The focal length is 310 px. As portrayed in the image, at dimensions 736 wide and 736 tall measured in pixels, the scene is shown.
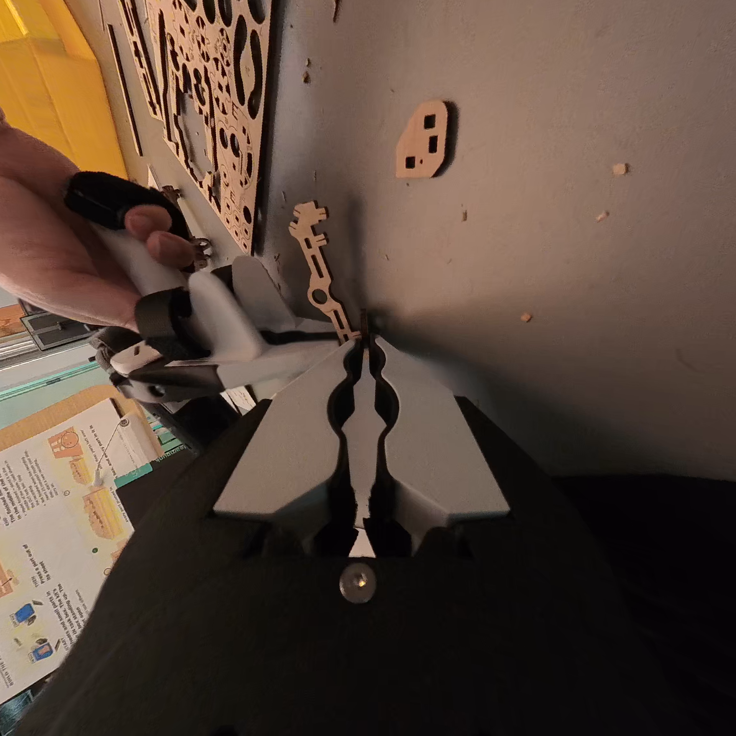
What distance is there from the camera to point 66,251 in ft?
0.46

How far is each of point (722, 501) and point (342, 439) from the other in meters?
0.09

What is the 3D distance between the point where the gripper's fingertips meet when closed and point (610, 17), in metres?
0.12

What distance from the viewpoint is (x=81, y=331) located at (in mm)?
2084

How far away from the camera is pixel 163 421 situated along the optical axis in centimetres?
23.4

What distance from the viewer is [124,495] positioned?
1.178 ft

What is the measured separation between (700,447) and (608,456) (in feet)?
0.07

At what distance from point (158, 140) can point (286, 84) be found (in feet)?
0.76

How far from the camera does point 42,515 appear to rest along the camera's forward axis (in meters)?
0.41

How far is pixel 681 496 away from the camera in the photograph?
7.9cm

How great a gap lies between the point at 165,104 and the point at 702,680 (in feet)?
1.25

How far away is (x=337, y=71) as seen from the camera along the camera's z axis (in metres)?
0.11

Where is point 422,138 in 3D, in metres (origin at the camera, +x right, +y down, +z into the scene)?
(0.016, -0.069, 0.093)

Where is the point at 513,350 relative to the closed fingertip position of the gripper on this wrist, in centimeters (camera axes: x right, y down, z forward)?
(4.9, 0.9, -5.0)

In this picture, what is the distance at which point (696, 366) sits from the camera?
2.76 inches

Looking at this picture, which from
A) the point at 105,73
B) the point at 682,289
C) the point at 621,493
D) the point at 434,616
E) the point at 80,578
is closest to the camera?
the point at 434,616

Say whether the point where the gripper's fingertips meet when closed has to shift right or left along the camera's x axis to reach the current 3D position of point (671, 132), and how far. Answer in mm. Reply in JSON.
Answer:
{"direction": "right", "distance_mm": 59}

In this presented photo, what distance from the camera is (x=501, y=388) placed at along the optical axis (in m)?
0.11

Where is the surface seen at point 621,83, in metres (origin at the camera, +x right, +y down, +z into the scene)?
(0.051, -0.057, 0.062)

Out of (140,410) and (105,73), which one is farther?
(140,410)

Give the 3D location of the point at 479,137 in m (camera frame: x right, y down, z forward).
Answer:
(0.031, -0.063, 0.085)

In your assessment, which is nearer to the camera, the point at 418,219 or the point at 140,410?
the point at 418,219

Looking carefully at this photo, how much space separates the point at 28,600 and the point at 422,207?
25.23 inches

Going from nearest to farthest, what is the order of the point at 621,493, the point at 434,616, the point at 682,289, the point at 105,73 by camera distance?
the point at 434,616 < the point at 682,289 < the point at 621,493 < the point at 105,73

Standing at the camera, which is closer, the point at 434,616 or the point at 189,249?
the point at 434,616

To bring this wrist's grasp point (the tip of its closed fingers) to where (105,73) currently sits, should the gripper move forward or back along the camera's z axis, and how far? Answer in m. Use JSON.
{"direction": "forward", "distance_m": 0.162}

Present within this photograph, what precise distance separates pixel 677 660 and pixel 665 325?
8.9cm
